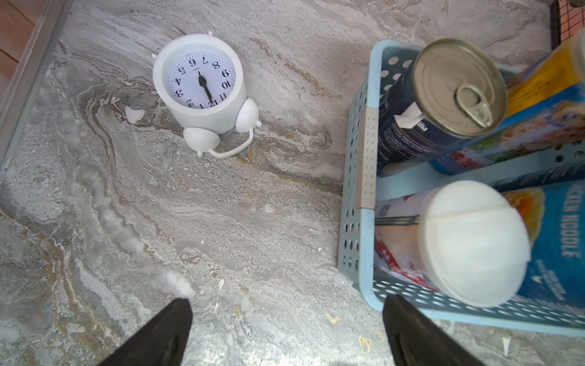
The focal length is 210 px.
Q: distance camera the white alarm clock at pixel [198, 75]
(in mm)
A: 215
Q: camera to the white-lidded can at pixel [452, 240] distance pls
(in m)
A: 0.113
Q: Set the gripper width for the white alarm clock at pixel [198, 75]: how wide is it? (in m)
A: 0.078
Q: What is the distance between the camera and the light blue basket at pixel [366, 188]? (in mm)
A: 154
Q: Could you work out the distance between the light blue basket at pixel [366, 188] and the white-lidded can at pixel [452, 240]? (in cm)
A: 5.8
